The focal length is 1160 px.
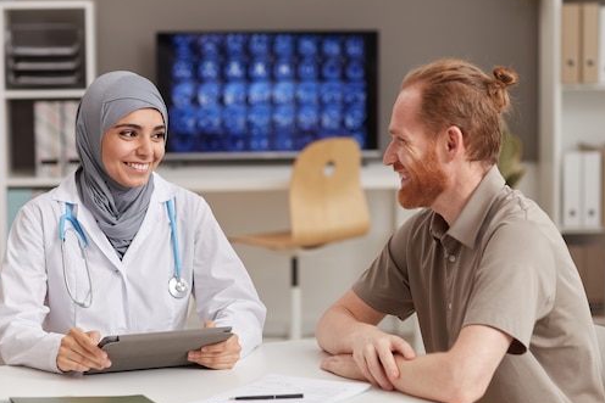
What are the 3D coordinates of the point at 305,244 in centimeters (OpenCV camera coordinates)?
(1, 18, 494)

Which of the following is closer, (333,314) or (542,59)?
(333,314)

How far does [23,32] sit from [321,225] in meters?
1.77

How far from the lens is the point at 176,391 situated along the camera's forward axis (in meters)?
2.01

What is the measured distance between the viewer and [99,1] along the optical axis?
220 inches

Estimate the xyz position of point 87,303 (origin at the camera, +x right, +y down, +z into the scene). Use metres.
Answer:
(-0.46, 0.22, 2.46)

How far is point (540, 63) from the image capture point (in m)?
5.76

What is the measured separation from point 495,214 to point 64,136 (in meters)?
3.46

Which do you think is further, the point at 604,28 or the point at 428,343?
the point at 604,28

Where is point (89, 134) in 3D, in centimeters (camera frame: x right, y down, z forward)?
(-47, -15, 257)

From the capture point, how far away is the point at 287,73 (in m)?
5.52

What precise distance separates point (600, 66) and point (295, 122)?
146 centimetres

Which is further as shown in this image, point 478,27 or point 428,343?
point 478,27

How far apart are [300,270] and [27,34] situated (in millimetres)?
1752

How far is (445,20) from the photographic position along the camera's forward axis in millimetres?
5728

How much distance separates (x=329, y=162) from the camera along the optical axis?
16.3 ft

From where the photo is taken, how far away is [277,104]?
5.54m

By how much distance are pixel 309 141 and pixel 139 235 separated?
3.12 meters

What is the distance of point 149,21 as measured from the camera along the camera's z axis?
18.4 feet

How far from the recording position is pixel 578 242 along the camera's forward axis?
5.79 meters

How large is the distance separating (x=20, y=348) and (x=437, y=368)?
825 mm
